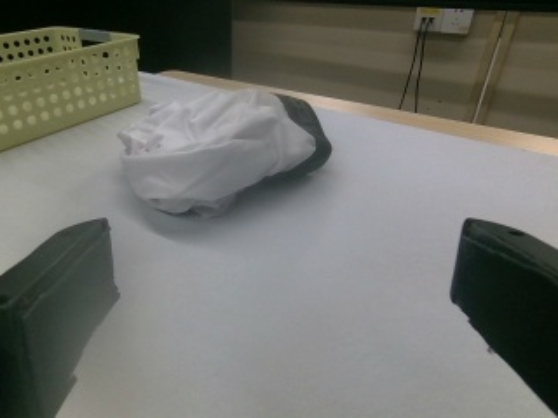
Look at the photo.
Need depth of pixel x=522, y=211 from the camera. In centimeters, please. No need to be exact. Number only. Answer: 29
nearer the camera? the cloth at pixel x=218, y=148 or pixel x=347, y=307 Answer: pixel x=347, y=307
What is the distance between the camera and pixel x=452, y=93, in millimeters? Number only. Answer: 1404
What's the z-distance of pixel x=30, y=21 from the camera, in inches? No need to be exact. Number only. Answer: 32
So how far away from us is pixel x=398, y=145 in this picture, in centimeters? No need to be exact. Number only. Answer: 38
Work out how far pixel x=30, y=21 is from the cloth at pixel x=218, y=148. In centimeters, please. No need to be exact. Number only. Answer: 87
